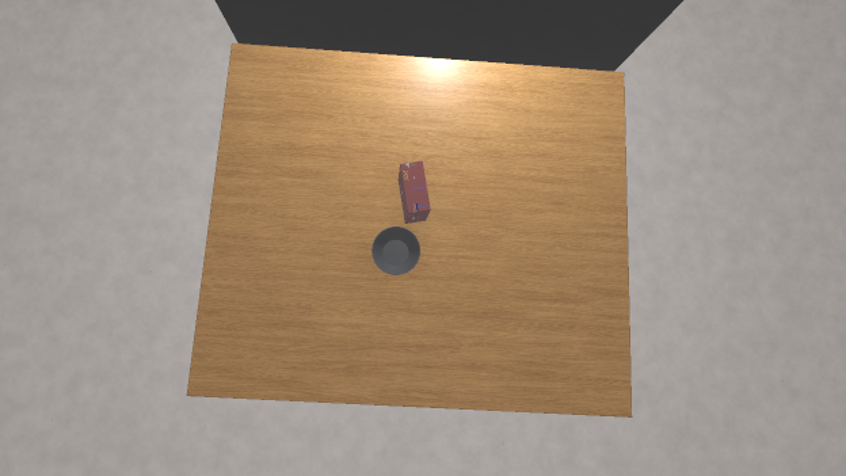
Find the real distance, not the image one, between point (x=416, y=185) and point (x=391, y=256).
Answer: About 19.8 centimetres.
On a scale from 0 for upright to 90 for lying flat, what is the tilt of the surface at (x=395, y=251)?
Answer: About 90°.
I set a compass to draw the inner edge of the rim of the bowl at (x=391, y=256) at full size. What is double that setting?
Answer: About 10.0 centimetres.
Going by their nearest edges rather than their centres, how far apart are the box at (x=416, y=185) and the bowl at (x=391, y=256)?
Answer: About 1.6 centimetres.
